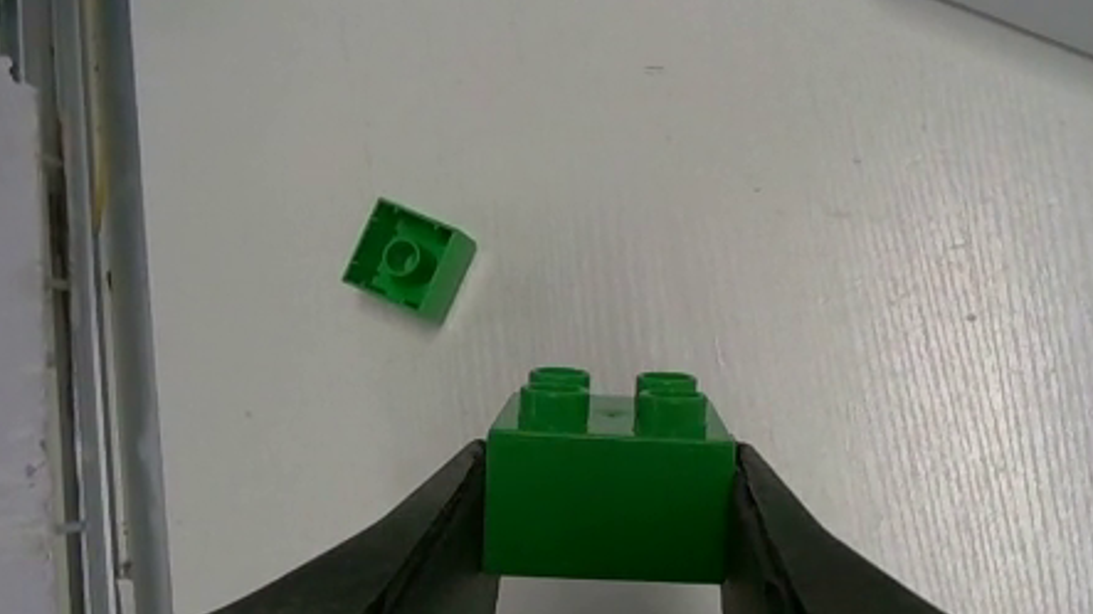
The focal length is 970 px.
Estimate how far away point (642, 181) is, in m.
0.338
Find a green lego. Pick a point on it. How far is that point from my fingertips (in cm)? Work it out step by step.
Where the fingertips would meet: at (613, 465), depth ≈ 14.9 cm
Green lego: at (608, 489), depth ≈ 12.6 cm
Ahead = object depth - fingertip depth = 12.6 - 14.9 = -2.3 cm
Right of the fingertips ≈ 0.0 cm
Down from the fingertips ≈ 0.1 cm
Straight-line distance = √(ahead² + right² + down²) = √((-2.3)² + 0.0² + 0.1²) = 2.3 cm
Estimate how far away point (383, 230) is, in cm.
33.3
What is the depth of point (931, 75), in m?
0.326
